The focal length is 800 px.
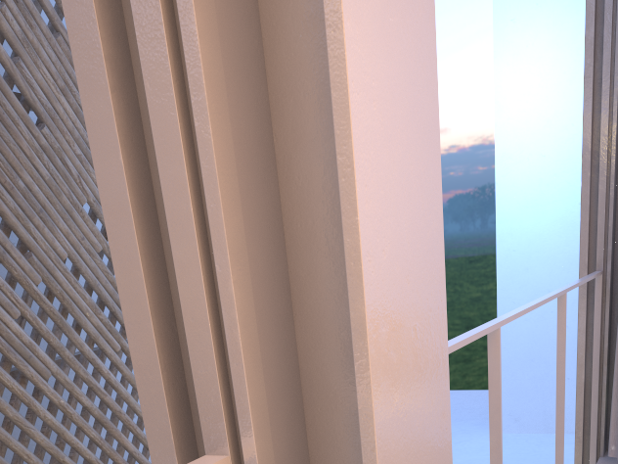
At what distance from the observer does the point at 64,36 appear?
3.14 metres

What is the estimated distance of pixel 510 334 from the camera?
27.9 feet

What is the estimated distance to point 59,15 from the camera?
3.24 meters

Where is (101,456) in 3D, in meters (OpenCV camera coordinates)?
(-0.77, 0.76, 2.97)

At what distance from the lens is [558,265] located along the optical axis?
27.2ft

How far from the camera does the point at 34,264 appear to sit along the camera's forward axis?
274 centimetres

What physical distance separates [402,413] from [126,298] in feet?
0.58

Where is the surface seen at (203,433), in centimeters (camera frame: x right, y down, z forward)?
(-7, 11, 50)

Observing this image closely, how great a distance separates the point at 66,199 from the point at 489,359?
209 cm

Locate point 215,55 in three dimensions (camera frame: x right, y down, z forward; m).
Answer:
(-0.05, -0.08, 0.51)

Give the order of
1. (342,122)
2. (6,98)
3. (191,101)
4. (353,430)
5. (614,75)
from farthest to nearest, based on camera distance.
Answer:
(6,98)
(614,75)
(353,430)
(191,101)
(342,122)

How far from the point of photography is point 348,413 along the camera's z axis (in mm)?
538

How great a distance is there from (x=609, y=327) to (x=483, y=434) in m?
6.70

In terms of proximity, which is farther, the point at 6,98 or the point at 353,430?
the point at 6,98

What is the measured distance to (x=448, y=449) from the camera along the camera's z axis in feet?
1.90

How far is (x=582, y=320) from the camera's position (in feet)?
7.19

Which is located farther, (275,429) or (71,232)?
(71,232)

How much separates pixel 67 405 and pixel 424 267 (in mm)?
2400

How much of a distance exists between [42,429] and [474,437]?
6.47 metres

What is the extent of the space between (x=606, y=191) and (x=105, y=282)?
5.65 ft

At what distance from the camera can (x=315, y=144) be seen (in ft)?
1.78

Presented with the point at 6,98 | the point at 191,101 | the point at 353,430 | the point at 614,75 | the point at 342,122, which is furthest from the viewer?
the point at 6,98

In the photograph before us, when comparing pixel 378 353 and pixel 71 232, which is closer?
pixel 378 353
